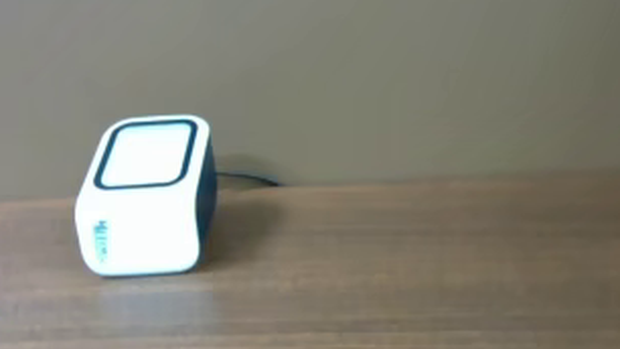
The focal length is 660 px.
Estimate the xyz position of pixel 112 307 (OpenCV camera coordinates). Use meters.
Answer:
(-0.138, 0.095, 0.486)

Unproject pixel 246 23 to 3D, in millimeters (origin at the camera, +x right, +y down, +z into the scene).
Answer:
(-54, -132, 598)

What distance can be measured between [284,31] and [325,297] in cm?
25.2

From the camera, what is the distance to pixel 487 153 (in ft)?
2.043

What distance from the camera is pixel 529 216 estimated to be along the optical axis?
547 mm

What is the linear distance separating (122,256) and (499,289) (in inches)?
11.05

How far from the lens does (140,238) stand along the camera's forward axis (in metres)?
0.509

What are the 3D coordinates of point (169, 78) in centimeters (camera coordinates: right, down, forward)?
(-12.5, -8.7, 62.5)

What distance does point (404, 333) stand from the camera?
1.369ft

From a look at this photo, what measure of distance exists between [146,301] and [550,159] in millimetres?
388

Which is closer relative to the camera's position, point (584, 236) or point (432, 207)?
point (584, 236)

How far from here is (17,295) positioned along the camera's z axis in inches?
20.32

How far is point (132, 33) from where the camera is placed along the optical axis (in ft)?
2.008

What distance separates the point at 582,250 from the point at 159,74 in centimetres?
40.1

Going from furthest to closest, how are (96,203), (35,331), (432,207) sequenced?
(432,207)
(96,203)
(35,331)

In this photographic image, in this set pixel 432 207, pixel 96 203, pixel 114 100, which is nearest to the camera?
pixel 96 203

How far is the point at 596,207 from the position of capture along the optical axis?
0.546m

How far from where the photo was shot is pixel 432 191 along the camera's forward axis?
1.999ft

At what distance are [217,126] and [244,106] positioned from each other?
3.3cm

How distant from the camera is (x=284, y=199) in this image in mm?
626

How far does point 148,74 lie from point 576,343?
437 mm

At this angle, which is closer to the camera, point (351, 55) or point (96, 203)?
point (96, 203)

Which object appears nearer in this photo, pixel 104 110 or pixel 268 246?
pixel 268 246
